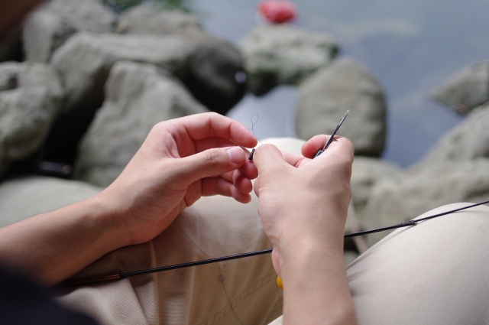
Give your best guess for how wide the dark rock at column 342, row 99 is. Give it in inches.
11.7 in
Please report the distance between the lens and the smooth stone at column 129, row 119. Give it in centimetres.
161.9 cm
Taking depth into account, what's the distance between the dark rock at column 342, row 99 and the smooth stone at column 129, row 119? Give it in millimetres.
662 mm
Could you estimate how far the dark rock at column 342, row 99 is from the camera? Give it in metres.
1.860 m
